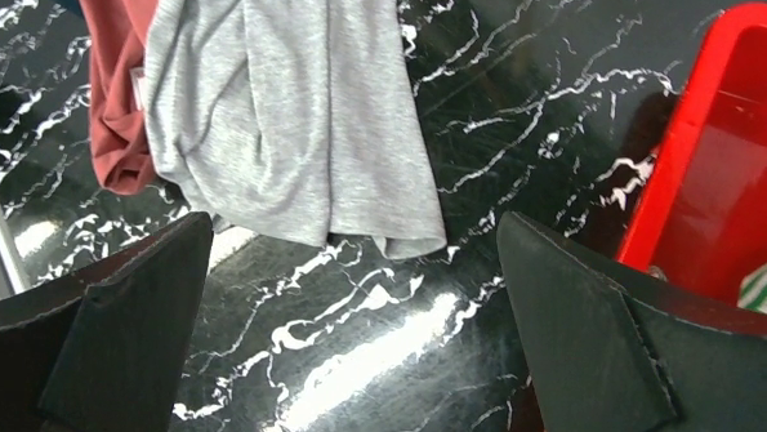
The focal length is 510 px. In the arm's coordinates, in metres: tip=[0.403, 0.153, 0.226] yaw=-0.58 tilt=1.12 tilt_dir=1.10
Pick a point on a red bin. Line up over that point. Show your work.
Red bin: pixel (709, 192)
Going straight down, the gripper lands at: (428, 255)
Error right in the picture ≈ 0.178 m
Error up in the picture ≈ 0.034 m
Picture right, in the arm's axes = (cos(yaw), sin(yaw)) = (cos(-0.58), sin(-0.58)) = (0.836, -0.548)
Picture up, in the arm's axes = (-sin(yaw), cos(yaw)) = (0.548, 0.836)
Move = error right · picture right + error up · picture up = 0.178 · (0.836, -0.548) + 0.034 · (0.548, 0.836) = (0.167, -0.069) m
Target = tip + move = (0.403, 0.153) + (0.167, -0.069) = (0.570, 0.084) m
Distance to move = √(0.167² + (-0.069)²) = 0.181 m
Lined up before moving (within 0.02 m)? 0.181 ≥ 0.02, so no
